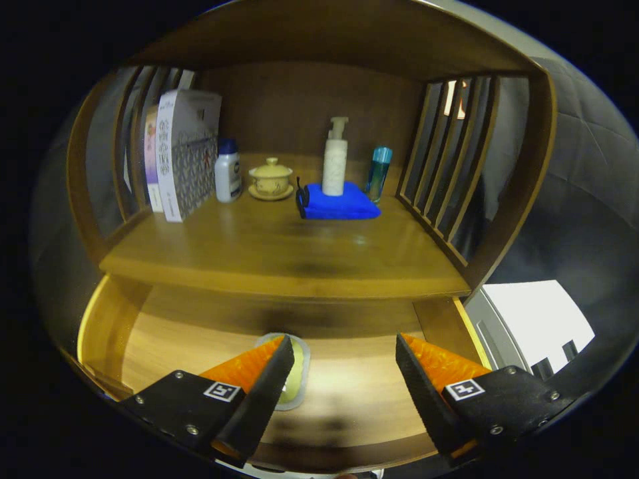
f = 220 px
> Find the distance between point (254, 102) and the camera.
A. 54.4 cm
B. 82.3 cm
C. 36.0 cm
C
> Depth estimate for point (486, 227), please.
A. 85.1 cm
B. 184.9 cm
A
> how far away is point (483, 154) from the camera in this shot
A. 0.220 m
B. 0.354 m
A
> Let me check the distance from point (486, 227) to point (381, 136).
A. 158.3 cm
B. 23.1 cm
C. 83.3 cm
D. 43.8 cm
C
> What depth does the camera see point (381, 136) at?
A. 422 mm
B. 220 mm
A
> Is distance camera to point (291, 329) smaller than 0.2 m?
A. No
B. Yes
A
